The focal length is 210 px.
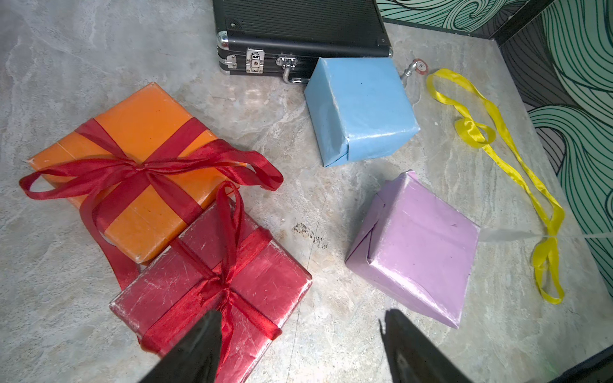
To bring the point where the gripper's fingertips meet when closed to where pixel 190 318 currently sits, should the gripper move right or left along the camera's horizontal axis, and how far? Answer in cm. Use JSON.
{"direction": "left", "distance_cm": 9.9}

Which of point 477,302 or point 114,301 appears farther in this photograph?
point 477,302

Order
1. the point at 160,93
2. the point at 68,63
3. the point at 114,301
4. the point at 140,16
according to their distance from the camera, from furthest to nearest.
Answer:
1. the point at 140,16
2. the point at 68,63
3. the point at 160,93
4. the point at 114,301

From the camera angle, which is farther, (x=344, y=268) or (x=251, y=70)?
(x=251, y=70)

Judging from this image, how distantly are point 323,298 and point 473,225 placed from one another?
231mm

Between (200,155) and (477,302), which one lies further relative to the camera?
(477,302)

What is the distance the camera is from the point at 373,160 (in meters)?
0.385

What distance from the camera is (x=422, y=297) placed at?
25.0cm

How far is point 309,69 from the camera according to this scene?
36.4 cm

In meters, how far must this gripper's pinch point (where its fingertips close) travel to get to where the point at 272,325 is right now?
0.131

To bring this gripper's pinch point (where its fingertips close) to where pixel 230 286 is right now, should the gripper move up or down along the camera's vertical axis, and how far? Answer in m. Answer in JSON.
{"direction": "down", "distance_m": 0.032}

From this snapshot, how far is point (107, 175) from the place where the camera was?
19.5 cm

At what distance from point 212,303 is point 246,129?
0.237m

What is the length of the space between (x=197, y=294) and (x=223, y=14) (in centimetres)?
34.7

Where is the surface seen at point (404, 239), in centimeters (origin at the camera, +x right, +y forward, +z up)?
(12.7, 26.5, -5.0)

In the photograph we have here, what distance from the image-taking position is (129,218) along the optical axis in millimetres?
197

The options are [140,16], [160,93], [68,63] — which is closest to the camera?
[160,93]

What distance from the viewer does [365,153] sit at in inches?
13.03

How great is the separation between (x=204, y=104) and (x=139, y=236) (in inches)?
8.53

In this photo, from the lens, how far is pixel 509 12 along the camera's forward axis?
0.580m

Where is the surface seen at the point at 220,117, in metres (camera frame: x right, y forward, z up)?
(-0.127, 0.334, 0.114)

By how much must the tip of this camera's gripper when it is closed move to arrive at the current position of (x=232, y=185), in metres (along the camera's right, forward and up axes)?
(-0.071, 0.123, 0.060)

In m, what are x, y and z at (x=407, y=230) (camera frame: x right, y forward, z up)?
(0.131, 0.269, -0.041)

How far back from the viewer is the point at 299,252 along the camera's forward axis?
30.8cm

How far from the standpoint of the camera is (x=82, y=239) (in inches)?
9.82

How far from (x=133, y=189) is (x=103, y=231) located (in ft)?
0.134

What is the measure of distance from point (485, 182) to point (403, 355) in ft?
1.674
